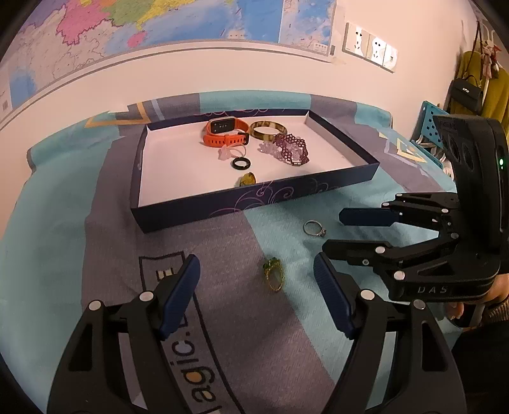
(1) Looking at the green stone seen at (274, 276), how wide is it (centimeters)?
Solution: 1.6 cm
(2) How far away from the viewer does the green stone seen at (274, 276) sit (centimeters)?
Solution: 14.3 cm
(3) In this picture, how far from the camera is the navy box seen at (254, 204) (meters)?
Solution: 0.186 m
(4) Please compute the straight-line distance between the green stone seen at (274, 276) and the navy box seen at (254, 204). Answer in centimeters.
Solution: 7.2 cm
